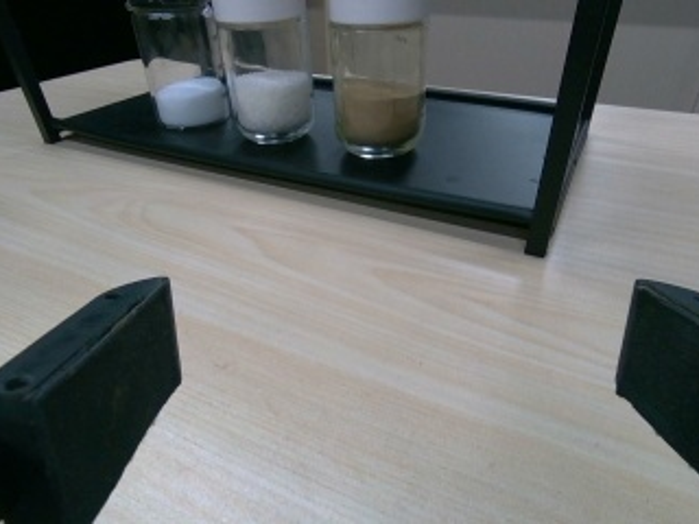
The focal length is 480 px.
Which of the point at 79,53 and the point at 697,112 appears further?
the point at 697,112

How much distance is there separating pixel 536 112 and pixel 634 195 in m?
0.128

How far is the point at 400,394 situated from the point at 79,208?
0.236m

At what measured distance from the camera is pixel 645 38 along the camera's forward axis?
4.334 ft

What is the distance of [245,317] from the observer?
0.668ft

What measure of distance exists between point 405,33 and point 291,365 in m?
0.196

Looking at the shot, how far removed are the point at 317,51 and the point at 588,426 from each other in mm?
1814

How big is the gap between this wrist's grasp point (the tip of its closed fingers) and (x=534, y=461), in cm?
7.9

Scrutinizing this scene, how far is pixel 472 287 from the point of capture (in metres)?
0.218

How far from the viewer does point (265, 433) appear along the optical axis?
0.510ft

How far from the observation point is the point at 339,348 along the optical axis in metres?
0.187

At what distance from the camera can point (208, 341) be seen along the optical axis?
7.57 inches

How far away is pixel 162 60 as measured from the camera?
0.347m

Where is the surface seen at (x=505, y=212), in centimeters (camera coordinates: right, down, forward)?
(8.0, -2.5, 24.1)

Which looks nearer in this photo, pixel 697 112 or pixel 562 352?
pixel 562 352

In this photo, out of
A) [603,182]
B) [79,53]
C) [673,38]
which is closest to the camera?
[603,182]

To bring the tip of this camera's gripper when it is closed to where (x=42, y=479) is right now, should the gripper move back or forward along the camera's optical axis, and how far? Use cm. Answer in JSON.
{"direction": "back", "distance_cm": 5.4}

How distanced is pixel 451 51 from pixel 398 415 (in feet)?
5.373

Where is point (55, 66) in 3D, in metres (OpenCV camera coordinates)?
(-0.638, -0.425, 1.029)

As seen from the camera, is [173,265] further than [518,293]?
Yes

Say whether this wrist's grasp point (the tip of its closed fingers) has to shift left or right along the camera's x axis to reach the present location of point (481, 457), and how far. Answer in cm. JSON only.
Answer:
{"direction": "right", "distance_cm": 3.1}

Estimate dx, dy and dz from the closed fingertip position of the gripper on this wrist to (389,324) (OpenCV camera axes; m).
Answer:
(0.007, 0.019, 0.085)

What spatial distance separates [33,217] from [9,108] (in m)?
0.281

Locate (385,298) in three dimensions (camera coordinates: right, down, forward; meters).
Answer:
(0.016, 0.016, 0.212)

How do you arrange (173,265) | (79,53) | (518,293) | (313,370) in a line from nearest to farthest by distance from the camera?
(313,370)
(518,293)
(173,265)
(79,53)

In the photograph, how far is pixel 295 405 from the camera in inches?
6.50

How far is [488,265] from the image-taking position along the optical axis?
0.761ft
